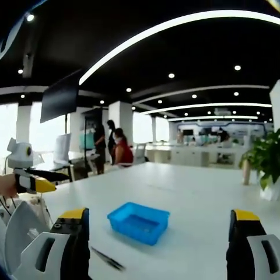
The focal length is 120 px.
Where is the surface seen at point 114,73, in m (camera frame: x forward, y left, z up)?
(2.736, 0.680, 1.643)

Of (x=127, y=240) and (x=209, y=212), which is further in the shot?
(x=209, y=212)

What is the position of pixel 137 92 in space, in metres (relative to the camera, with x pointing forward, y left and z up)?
(3.815, 0.120, 1.517)

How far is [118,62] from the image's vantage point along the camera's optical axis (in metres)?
2.309

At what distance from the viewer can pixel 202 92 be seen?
3440 millimetres

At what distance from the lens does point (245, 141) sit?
2.241m

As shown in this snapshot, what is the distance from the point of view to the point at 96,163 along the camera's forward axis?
2570mm

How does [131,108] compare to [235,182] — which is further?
[131,108]

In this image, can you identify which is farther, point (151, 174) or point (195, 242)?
point (151, 174)

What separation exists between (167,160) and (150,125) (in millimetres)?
2212

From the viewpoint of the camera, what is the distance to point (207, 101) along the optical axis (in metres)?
4.079

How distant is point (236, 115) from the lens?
3.976 m

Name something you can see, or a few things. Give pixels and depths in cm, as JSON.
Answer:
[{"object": "container", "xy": [138, 222], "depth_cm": 35.2}]

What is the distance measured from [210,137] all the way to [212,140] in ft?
0.445

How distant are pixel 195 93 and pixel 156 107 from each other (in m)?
1.797

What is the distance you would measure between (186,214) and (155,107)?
4.963 m

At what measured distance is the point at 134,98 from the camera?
423.5 cm

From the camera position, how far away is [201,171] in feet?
2.960
